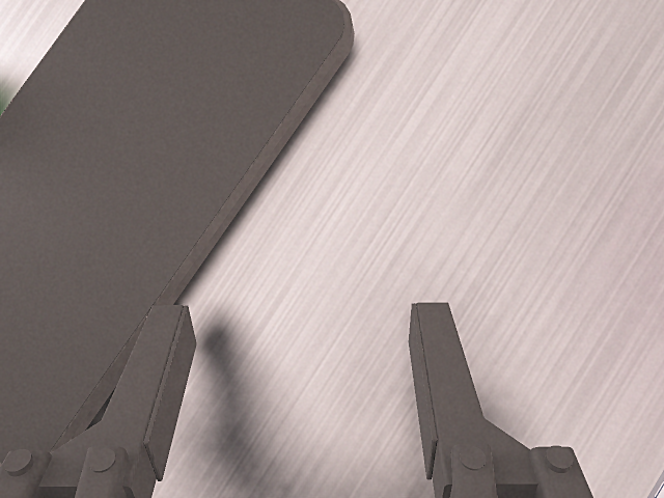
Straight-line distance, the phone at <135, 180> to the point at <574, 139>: 0.116 metres.
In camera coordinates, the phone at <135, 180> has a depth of 0.159 metres.
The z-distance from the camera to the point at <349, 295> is 0.155 metres.
